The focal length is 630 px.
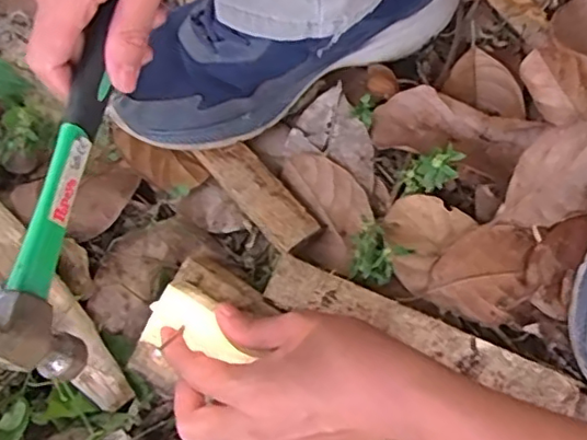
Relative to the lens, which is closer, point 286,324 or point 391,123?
point 286,324

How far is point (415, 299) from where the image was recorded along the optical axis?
1.441 ft

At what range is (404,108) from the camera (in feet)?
1.58

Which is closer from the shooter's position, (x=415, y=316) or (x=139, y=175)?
(x=415, y=316)

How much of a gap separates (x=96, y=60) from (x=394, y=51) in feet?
0.84

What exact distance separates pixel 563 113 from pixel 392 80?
0.12 meters

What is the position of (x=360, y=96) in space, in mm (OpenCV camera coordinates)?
(52, -96, 492)

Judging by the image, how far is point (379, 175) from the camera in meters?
0.48

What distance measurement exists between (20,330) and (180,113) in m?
0.21

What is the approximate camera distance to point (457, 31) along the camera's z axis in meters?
0.52

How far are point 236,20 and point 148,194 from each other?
0.480 ft

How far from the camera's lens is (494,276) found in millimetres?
444

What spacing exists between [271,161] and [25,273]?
0.782ft

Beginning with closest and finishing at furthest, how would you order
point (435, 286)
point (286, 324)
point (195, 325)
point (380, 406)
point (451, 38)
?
1. point (380, 406)
2. point (286, 324)
3. point (195, 325)
4. point (435, 286)
5. point (451, 38)

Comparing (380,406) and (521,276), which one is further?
(521,276)

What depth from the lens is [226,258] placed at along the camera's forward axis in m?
0.46

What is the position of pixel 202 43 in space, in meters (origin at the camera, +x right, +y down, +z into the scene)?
(-0.066, -0.128, 0.452)

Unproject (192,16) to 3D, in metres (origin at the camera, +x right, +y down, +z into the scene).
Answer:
(-0.075, -0.151, 0.462)

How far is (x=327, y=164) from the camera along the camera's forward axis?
1.575 feet

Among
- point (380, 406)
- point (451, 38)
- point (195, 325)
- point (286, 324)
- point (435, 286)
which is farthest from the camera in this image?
point (451, 38)

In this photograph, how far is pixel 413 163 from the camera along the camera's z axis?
1.508 feet

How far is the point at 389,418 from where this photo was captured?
0.32 m

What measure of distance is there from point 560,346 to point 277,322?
21.1cm
